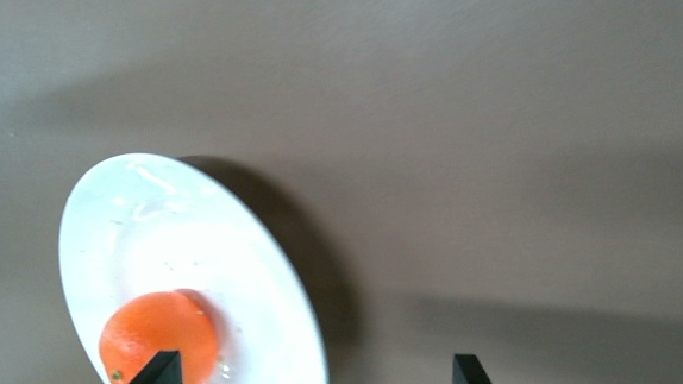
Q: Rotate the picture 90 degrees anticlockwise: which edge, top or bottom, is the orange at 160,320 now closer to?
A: Bottom.
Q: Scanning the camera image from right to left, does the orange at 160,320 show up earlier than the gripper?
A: No.
